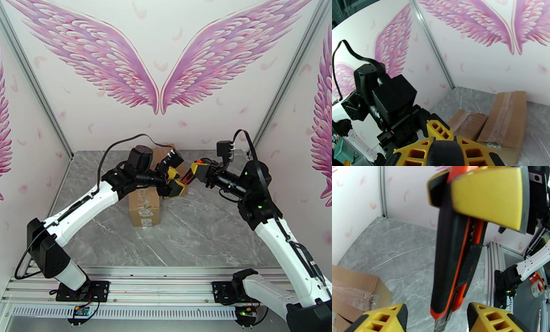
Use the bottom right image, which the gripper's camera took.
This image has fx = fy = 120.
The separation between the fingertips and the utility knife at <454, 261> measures 0.05 m.
